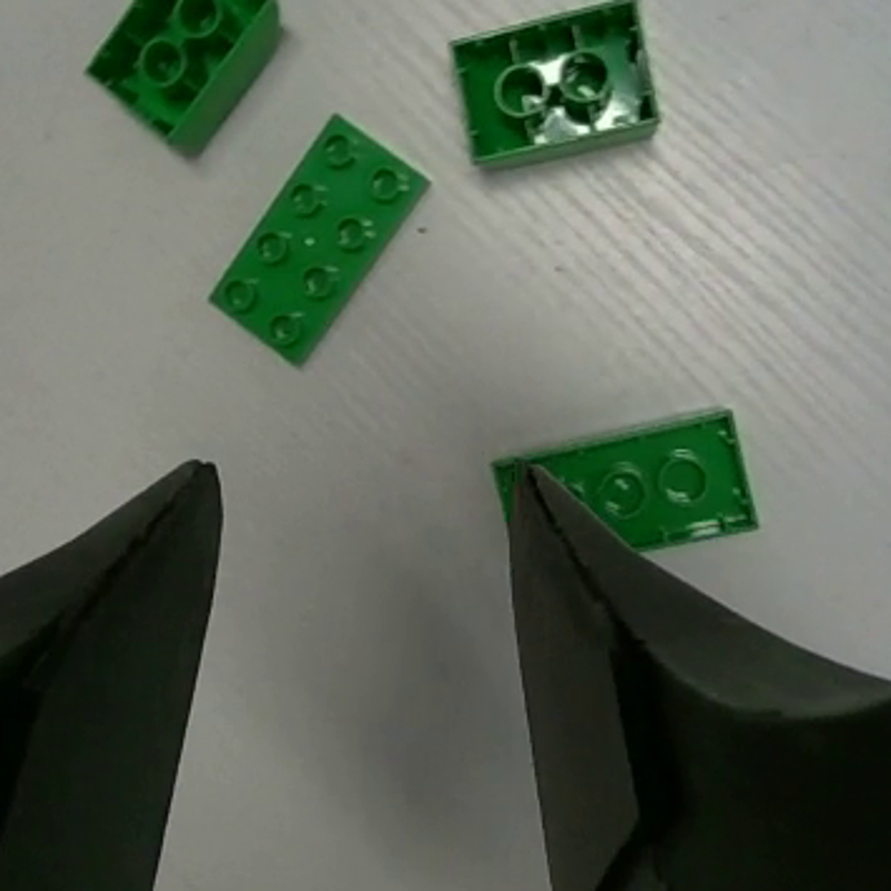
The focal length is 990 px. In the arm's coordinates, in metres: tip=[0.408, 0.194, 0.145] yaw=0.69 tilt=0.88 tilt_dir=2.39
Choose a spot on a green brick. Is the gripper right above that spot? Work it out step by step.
Green brick: at (558, 86)
Where the gripper would land: (455, 428)
Error right in the picture ≈ 0.028 m
Error up in the picture ≈ 0.089 m
Picture right, in the arm's axes = (cos(yaw), sin(yaw)) = (cos(0.69), sin(0.69)) = (0.771, 0.637)
Picture up, in the arm's axes = (-sin(yaw), cos(yaw)) = (-0.637, 0.771)
Move = error right × picture right + error up × picture up = 0.028 × (0.771, 0.637) + 0.089 × (-0.637, 0.771) = (-0.035, 0.086) m
Target = tip + move = (0.408, 0.194) + (-0.035, 0.086) = (0.373, 0.280) m
Distance to move = √((-0.035)² + 0.086²) = 0.093 m
Lined up (within 0.02 m)? 0.093 ≥ 0.02, so no
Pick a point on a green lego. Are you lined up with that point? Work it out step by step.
Green lego: at (199, 28)
Where the gripper would land: (455, 428)
Error right in the picture ≈ -0.069 m
Error up in the picture ≈ 0.110 m
Picture right, in the arm's axes = (cos(yaw), sin(yaw)) = (cos(0.69), sin(0.69)) = (0.771, 0.637)
Picture up, in the arm's axes = (-sin(yaw), cos(yaw)) = (-0.637, 0.771)
Move = error right × picture right + error up × picture up = -0.069 × (0.771, 0.637) + 0.110 × (-0.637, 0.771) = (-0.123, 0.041) m
Target = tip + move = (0.408, 0.194) + (-0.123, 0.041) = (0.285, 0.235) m
Distance to move = √((-0.123)² + 0.041²) = 0.130 m
Lined up (within 0.02 m)? 0.130 ≥ 0.02, so no
